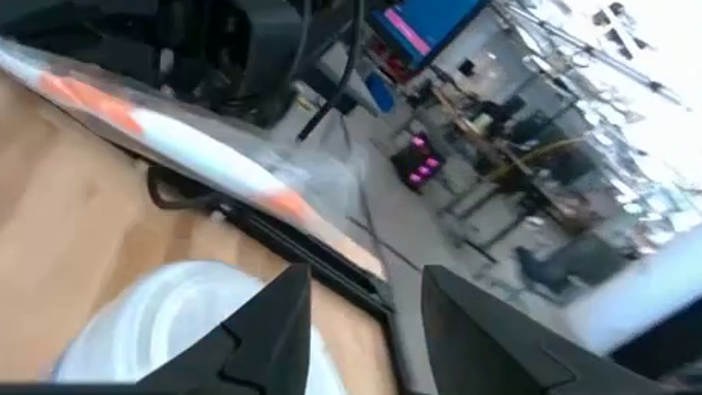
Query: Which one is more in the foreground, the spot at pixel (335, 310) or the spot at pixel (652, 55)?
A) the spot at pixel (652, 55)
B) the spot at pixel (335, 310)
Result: B
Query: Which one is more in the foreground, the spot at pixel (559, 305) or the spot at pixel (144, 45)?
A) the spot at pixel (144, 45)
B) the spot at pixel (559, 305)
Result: A
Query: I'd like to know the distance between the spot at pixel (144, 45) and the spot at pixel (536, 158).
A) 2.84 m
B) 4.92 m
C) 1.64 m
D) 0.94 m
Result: B
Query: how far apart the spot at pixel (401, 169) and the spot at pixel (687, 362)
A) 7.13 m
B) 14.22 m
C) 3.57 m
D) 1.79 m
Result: C
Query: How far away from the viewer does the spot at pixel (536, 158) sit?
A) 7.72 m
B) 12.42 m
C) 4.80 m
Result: C
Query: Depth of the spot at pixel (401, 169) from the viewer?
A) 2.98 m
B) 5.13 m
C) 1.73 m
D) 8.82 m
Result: B
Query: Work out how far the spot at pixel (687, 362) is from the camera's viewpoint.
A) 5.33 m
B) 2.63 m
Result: A
